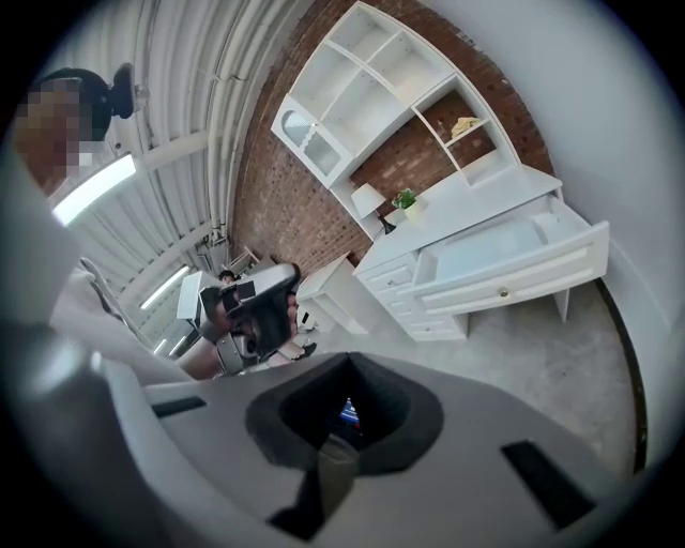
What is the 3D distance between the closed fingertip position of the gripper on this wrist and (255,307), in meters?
0.135

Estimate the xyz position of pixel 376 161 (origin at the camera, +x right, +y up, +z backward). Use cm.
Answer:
(19.4, 83.5, -104.5)

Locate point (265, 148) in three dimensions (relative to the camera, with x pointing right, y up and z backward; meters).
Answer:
(-0.889, 1.335, -1.343)

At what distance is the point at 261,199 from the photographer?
1.904 metres

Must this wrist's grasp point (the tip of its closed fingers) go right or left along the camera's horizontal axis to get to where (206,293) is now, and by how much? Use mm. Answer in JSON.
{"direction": "left", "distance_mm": 176}

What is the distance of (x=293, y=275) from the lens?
189mm

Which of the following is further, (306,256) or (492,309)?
(306,256)

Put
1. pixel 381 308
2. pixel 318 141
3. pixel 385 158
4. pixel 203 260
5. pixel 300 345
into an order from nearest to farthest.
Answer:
pixel 318 141 < pixel 385 158 < pixel 381 308 < pixel 300 345 < pixel 203 260

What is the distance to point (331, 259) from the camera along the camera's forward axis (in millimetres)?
2029

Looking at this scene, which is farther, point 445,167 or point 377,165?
point 377,165

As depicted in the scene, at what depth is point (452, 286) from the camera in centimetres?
39.8

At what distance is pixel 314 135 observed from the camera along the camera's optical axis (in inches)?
31.81

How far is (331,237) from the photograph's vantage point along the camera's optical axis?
5.838ft

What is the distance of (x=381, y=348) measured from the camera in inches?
52.83

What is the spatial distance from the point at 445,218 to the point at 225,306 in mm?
802

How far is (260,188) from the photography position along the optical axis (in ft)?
5.835

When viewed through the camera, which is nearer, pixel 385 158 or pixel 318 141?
pixel 318 141

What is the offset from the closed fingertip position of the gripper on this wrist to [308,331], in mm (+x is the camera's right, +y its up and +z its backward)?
(-704, -938, -2558)

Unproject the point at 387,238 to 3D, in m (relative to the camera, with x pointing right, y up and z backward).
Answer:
(0.250, 0.236, -1.031)

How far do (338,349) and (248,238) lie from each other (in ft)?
8.514

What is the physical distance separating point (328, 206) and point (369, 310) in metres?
1.164

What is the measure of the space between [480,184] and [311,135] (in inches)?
39.18

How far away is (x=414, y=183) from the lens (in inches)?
40.56

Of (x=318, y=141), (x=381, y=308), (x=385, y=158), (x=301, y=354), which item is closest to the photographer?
(x=318, y=141)

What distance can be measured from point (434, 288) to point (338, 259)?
4.742ft

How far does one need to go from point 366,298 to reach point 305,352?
1225 millimetres

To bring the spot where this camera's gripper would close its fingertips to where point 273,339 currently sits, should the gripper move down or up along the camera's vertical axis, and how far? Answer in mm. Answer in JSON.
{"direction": "down", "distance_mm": 32}
